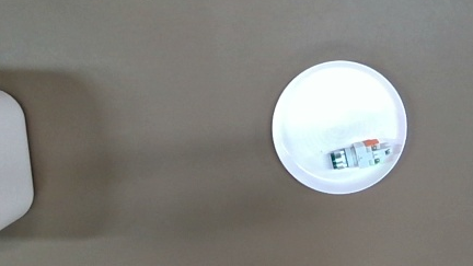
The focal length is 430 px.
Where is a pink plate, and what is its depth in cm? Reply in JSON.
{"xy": [320, 104], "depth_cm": 58.6}
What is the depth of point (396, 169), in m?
0.604
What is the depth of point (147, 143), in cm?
61.3
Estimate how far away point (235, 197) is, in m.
0.622
